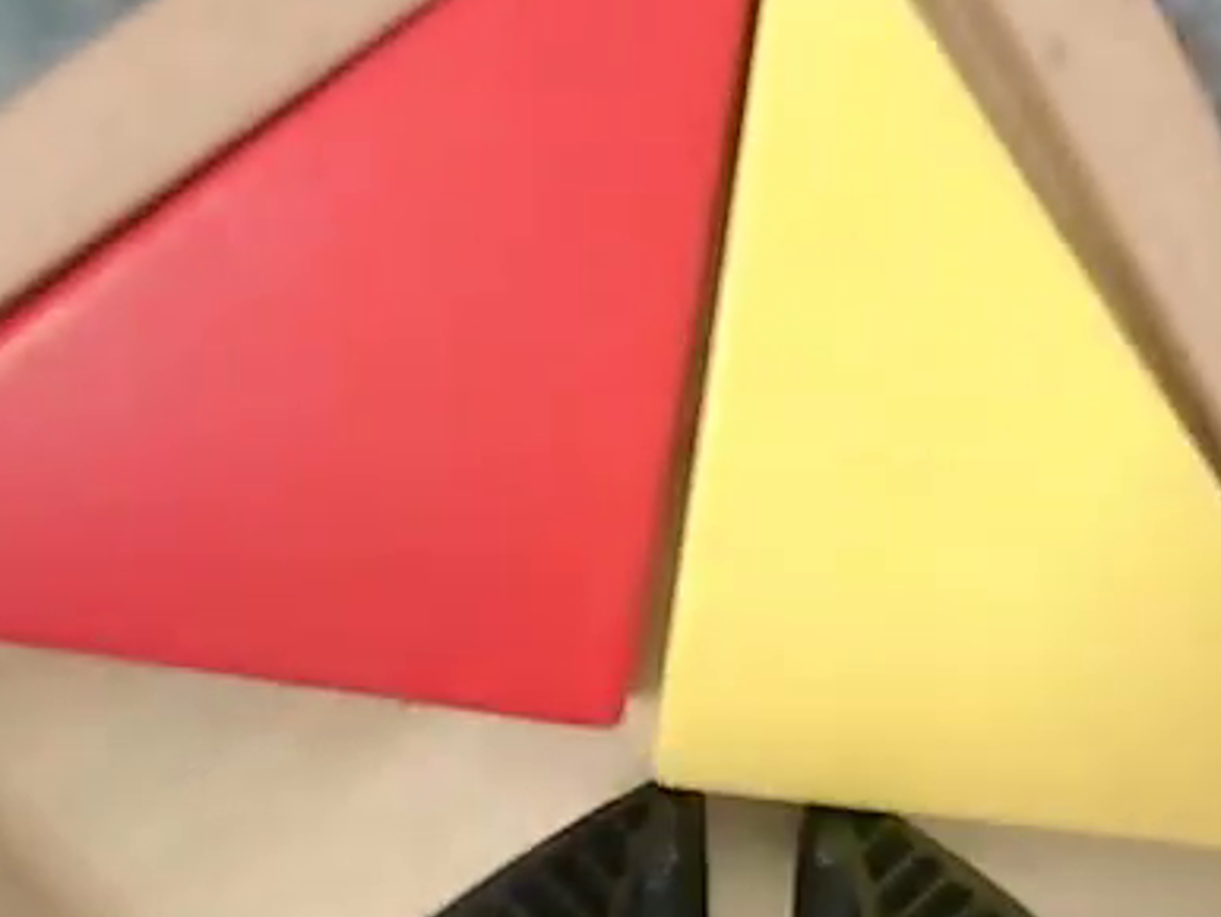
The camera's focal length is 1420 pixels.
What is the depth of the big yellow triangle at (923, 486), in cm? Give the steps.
Physical size ≈ 4.2 cm
Endpoints: (665, 651), (1137, 351)
Size in pixels = √((1137 - 665)² + (651 - 351)²) = 559 px
Distance from the camera = focal length × physical size / size in pixels = 1420 × 4.2 / 559 = 10.7 cm
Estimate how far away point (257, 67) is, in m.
0.097
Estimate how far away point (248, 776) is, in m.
0.118
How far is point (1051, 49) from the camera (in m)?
0.101
